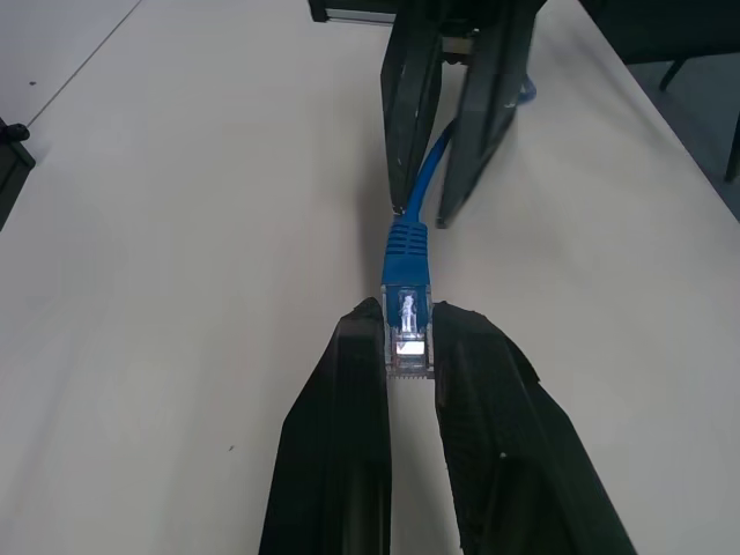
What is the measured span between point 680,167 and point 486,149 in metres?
0.15

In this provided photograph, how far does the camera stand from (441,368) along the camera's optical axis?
83 millimetres

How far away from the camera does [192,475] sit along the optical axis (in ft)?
0.47

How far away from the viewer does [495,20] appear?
0.12 metres

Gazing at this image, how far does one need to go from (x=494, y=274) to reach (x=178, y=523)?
5.39 inches

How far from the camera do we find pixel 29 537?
0.448ft

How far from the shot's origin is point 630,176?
209mm

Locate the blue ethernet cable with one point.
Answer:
(407, 260)

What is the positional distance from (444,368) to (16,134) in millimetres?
293

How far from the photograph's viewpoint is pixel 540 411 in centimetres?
6.6

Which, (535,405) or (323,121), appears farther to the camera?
(323,121)

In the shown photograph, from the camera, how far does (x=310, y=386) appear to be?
72mm

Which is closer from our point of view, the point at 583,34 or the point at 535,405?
the point at 535,405

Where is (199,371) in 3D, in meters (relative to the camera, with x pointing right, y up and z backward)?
(-0.062, -0.033, -0.166)

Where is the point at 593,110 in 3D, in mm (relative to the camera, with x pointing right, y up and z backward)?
(120, 93, -244)

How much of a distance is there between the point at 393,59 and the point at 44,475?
17.0 cm

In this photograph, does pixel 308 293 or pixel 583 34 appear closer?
pixel 308 293

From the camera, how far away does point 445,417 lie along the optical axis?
0.256 feet
